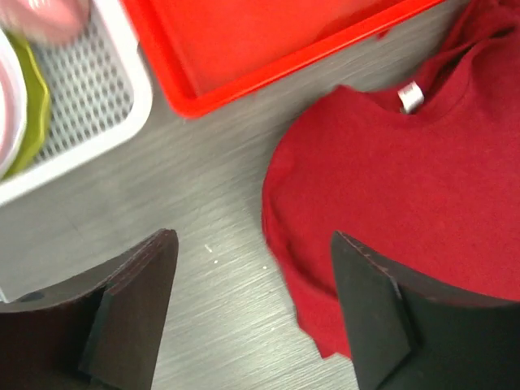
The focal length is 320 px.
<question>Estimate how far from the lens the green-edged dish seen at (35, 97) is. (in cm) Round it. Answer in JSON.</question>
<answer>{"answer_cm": 31}</answer>
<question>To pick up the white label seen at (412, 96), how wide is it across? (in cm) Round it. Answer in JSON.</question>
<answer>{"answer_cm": 2}</answer>
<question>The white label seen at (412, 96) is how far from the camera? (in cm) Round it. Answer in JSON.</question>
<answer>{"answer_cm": 31}</answer>
